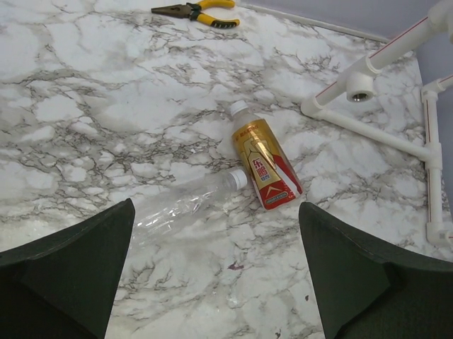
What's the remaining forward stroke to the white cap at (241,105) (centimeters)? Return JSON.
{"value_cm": 29.9}
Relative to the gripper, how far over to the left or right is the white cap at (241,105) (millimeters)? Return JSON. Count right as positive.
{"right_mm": 28}
